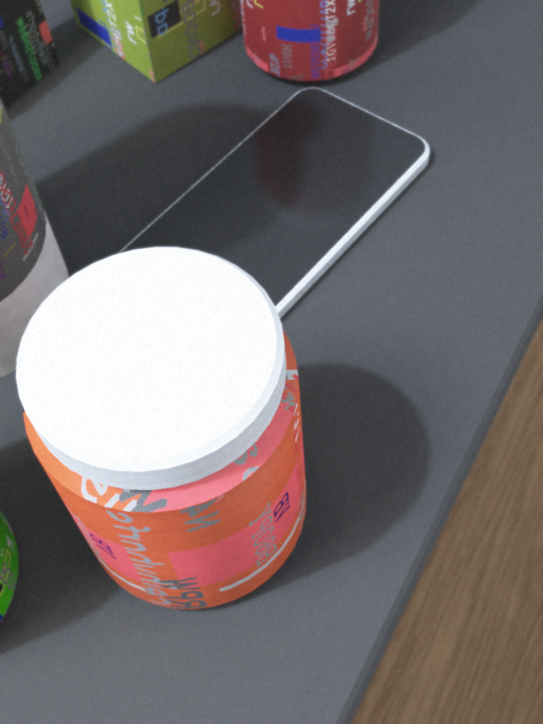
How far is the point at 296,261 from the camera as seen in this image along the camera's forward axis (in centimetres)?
39.1

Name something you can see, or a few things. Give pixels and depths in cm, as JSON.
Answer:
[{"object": "phone", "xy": [293, 193], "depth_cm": 41.3}]

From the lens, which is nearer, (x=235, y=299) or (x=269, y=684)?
(x=235, y=299)

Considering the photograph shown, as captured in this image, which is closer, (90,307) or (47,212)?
(90,307)

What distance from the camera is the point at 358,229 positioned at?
0.40 m

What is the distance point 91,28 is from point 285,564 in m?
0.31

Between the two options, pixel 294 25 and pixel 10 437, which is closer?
pixel 10 437

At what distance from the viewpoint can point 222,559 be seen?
11.15 inches

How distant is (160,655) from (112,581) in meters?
0.03

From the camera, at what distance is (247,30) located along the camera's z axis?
455 millimetres

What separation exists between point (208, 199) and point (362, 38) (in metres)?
0.12

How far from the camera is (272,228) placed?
1.320 feet

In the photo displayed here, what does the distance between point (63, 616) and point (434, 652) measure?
0.88 m

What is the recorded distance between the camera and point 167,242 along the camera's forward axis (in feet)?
1.32

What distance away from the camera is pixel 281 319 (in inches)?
15.17

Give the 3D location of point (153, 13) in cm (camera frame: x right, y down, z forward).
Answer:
(-5.7, -16.7, 44.1)

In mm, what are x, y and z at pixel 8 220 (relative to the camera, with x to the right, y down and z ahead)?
(-94, -51, 332)

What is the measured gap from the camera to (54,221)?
423 mm
